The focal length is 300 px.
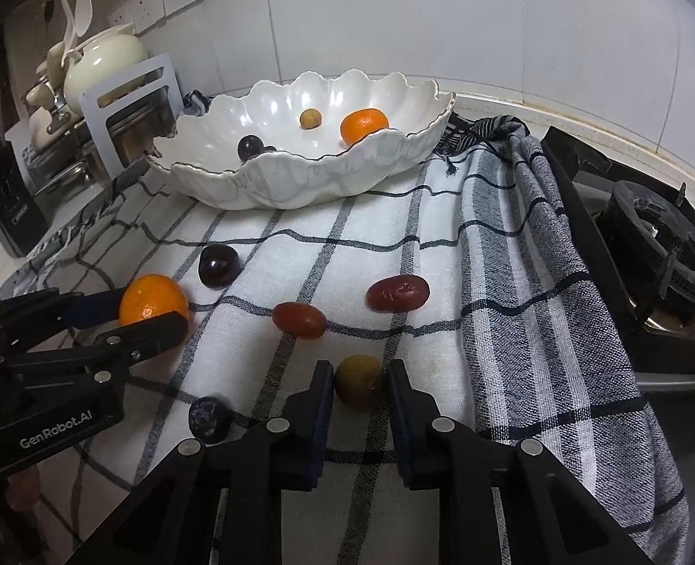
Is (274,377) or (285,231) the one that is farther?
(285,231)

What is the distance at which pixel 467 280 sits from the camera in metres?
0.148

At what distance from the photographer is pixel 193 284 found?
18.4 cm

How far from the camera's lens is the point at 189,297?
17.6cm

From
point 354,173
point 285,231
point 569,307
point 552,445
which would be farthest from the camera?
point 285,231

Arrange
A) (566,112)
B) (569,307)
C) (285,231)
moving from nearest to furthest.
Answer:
1. (569,307)
2. (285,231)
3. (566,112)

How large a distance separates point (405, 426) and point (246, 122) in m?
0.365

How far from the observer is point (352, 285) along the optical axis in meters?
0.170

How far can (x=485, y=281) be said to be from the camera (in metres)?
0.142

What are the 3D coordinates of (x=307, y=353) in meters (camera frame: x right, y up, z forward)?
(-0.020, -0.035, 0.145)

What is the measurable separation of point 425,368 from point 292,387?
6.3 cm

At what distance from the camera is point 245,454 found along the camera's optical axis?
67 millimetres

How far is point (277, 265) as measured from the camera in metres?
0.185

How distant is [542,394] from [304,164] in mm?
165

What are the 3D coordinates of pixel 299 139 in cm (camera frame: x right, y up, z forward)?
(-5.6, 16.3, 31.1)

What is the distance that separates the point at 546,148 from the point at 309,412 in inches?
9.50

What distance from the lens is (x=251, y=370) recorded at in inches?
5.52

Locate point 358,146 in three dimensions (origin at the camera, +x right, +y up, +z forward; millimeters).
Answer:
(6, 74, 149)

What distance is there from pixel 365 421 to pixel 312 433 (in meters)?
0.046

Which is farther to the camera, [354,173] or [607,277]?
[354,173]

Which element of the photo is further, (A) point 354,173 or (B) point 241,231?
(B) point 241,231

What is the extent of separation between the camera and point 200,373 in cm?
14.0

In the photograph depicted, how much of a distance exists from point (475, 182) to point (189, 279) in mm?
222
